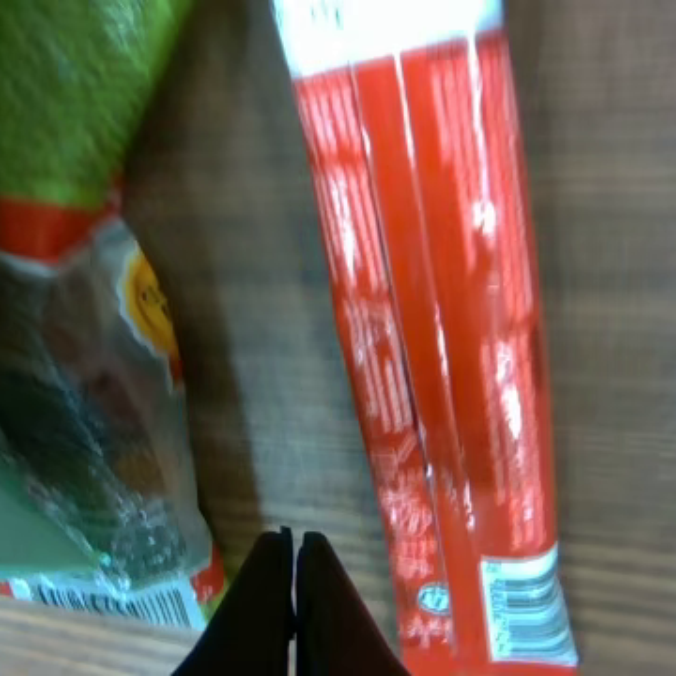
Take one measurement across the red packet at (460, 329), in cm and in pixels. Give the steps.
True size ≈ 2.9 cm
Opposite edges: (344, 351), (540, 315)
Size in pixels = √((540 - 344)² + (351 - 315)²) = 199 px
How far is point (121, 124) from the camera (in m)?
0.084
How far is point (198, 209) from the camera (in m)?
0.104
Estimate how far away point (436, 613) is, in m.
0.117
